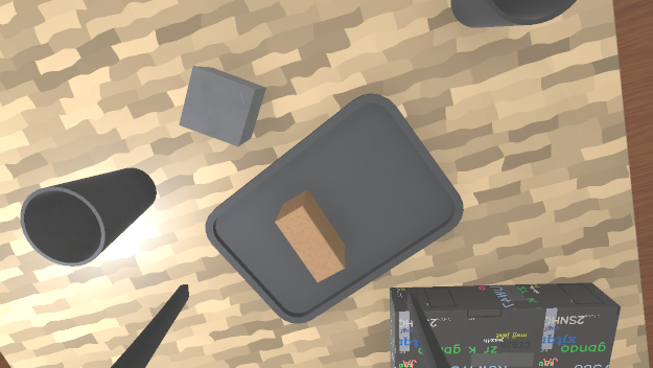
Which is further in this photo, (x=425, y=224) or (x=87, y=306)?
(x=87, y=306)

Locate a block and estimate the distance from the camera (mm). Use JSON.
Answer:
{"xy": [222, 105], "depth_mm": 292}

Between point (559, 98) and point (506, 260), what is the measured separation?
164 mm

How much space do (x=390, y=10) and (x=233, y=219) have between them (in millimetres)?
244

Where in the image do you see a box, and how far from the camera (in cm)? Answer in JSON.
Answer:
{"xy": [311, 235], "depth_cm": 31.3}

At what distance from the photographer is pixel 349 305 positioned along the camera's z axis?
0.392m

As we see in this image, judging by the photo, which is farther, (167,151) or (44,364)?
(44,364)

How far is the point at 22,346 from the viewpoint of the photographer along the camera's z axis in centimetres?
42.9

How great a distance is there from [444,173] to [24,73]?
0.409m

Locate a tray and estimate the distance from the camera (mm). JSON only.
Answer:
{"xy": [356, 197], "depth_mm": 352}

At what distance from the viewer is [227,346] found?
0.415m

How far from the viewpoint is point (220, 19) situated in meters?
0.314

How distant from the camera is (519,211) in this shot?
35.2cm

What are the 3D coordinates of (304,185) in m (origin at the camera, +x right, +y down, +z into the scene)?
(-0.022, 0.001, 0.352)

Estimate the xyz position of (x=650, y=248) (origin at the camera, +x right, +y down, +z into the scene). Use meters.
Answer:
(1.185, 0.235, 1.315)

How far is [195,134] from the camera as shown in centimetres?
34.5

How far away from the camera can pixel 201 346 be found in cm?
41.7

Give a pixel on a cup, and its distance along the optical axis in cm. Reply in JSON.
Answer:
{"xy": [74, 222], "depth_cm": 31.3}

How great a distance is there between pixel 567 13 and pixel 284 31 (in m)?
0.240

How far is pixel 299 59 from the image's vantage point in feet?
1.053

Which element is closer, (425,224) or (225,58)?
(225,58)
